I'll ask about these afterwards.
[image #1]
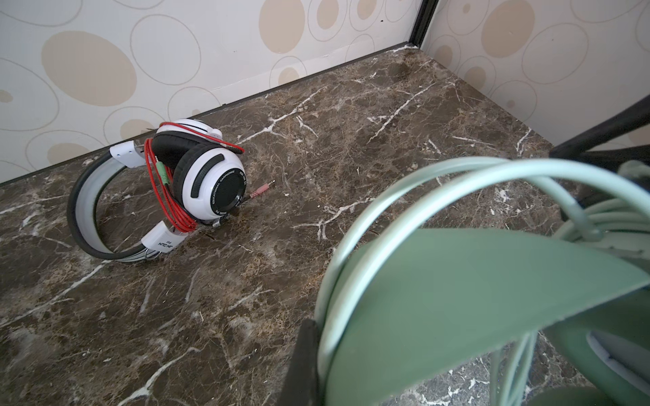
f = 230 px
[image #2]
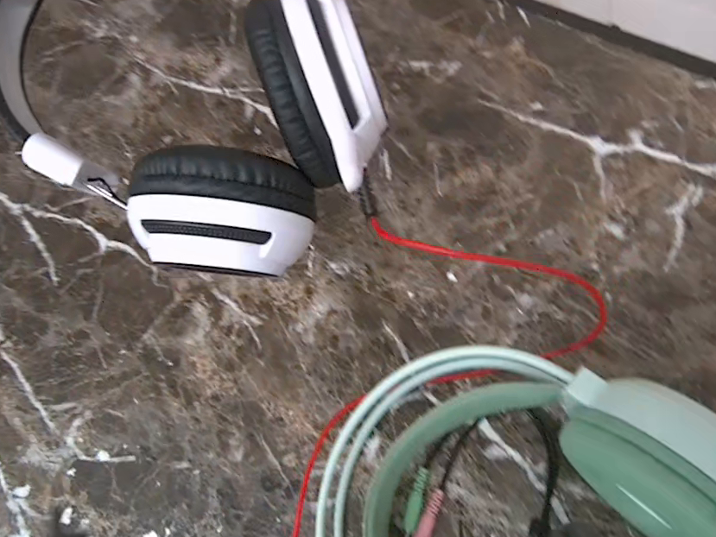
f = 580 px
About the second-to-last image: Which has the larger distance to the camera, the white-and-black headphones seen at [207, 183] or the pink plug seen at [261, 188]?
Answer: The pink plug.
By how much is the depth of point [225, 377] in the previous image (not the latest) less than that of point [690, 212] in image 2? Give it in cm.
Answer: 15 centimetres.
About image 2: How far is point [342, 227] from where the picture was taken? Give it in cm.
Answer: Approx. 44 centimetres.
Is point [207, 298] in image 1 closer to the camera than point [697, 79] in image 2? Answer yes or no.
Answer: Yes.
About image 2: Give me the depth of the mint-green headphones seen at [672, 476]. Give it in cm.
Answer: Approx. 26 centimetres.
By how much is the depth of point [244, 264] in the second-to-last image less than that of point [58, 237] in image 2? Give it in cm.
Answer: 15 centimetres.
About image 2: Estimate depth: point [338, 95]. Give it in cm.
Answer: Approx. 27 centimetres.
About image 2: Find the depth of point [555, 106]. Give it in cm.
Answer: Approx. 46 centimetres.
